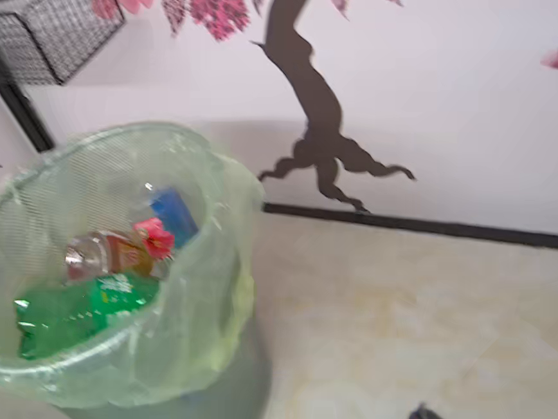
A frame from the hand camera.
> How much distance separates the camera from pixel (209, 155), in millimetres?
364 mm
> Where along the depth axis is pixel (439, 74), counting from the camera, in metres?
0.544 m
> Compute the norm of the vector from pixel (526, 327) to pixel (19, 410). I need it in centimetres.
63.0 cm
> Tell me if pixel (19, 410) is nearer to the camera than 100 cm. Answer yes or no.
yes
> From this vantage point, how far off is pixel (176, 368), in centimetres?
29.5 cm
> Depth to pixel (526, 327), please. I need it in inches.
20.9 in
